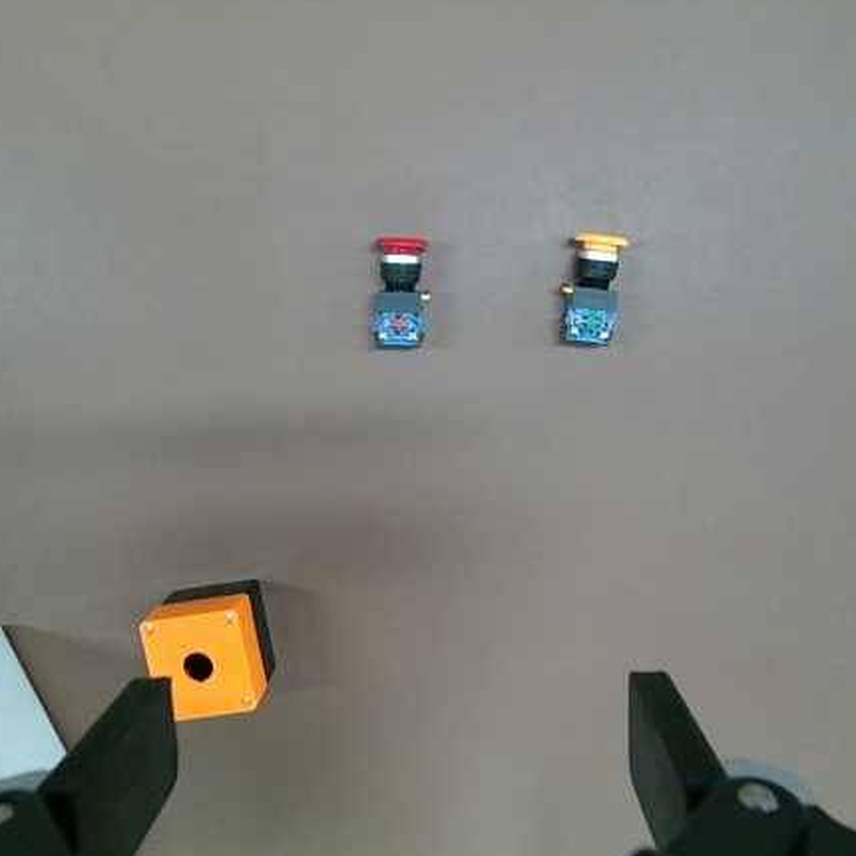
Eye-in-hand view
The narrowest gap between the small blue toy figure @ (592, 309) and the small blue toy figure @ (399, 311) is 9.5 centimetres.
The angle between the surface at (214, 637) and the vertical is 89°.
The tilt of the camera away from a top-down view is 10°.
